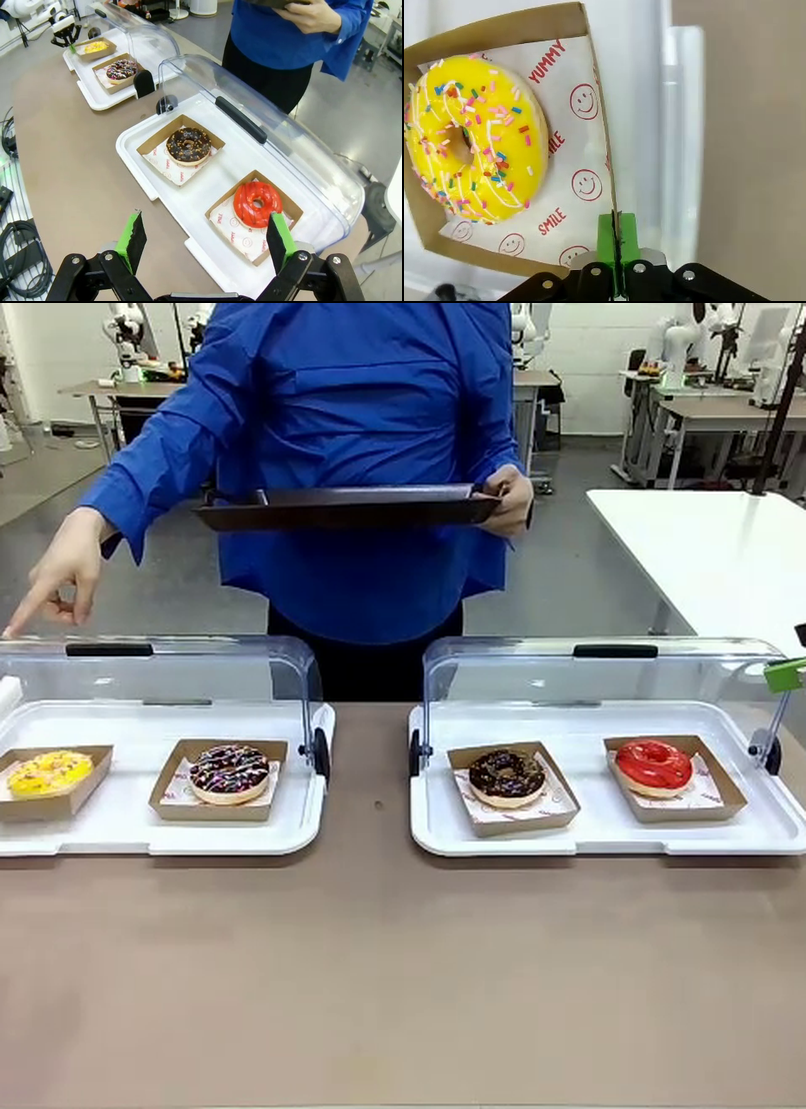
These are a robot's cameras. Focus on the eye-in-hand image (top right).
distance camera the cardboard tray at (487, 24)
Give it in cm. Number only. 14.5
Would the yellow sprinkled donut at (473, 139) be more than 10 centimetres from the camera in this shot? Yep
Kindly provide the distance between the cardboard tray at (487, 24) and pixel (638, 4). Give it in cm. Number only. 8.1
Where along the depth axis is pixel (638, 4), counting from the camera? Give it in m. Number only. 0.157
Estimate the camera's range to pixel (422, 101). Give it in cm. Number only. 15.2
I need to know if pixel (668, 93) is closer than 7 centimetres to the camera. Nope
